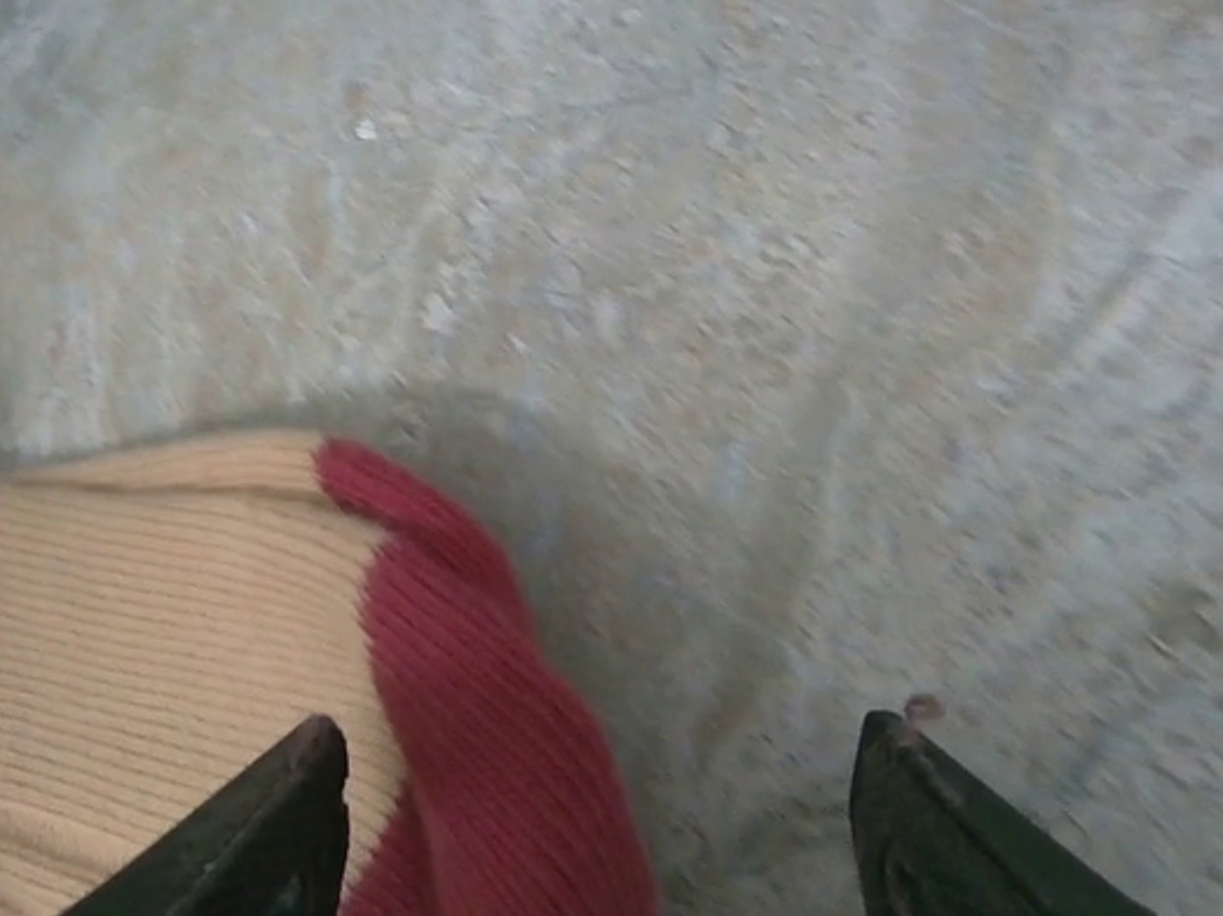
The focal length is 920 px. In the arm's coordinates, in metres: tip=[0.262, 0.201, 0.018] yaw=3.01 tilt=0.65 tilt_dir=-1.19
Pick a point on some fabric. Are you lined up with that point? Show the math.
Fabric: pixel (153, 607)
Where the gripper would land if it went straight down: (600, 767)
Gap right in the picture ≈ -0.062 m
Gap up in the picture ≈ 0.014 m
Picture right, in the arm's axes = (cos(yaw), sin(yaw)) = (cos(3.01), sin(3.01)) = (-0.991, 0.131)
Picture up, in the arm's axes = (-sin(yaw), cos(yaw)) = (-0.131, -0.991)
Move = gap right × picture right + gap up × picture up = -0.062 × (-0.991, 0.131) + 0.014 × (-0.131, -0.991) = (0.060, -0.022) m
Target = tip + move = (0.262, 0.201) + (0.060, -0.022) = (0.322, 0.179) m
Distance to move = √(0.060² + (-0.022)²) = 0.064 m
Lined up (within 0.02 m)? 0.064 ≥ 0.02, so no
